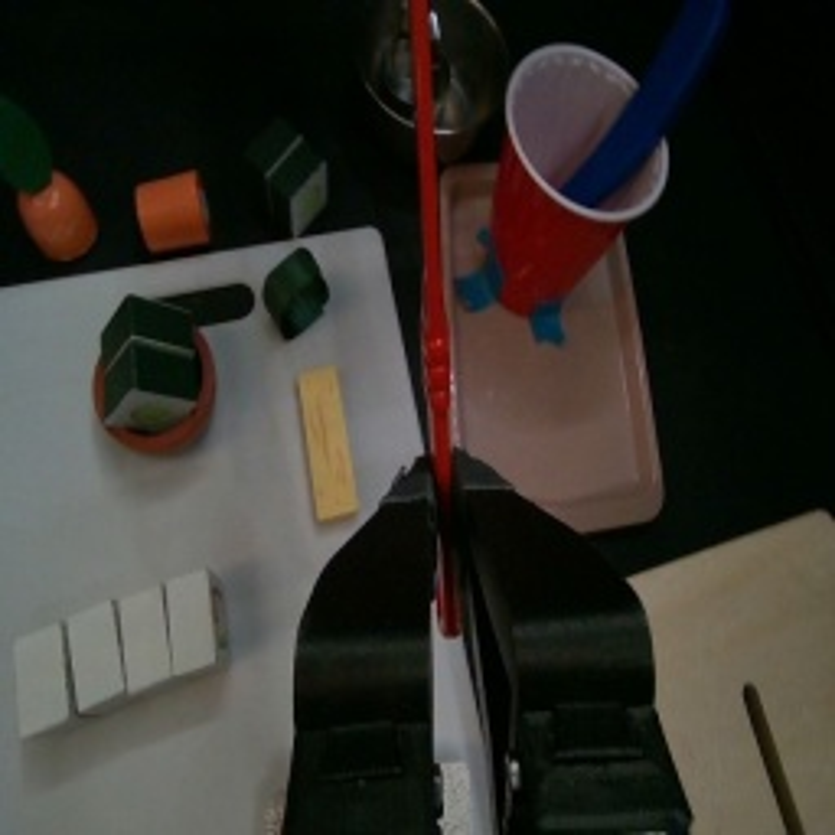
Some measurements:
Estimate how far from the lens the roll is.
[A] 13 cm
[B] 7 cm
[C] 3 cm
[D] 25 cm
D
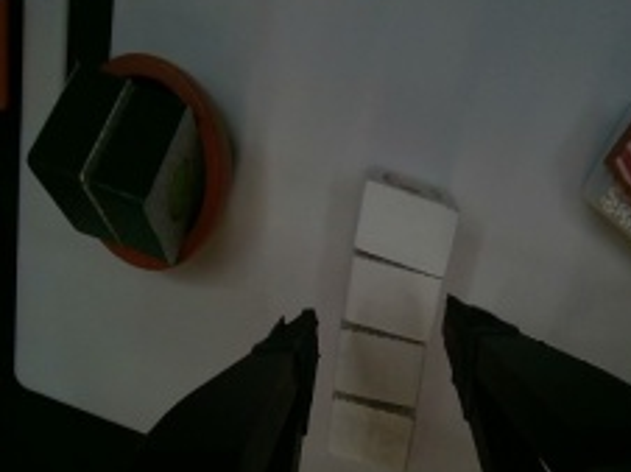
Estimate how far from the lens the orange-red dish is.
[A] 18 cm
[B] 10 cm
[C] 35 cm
A
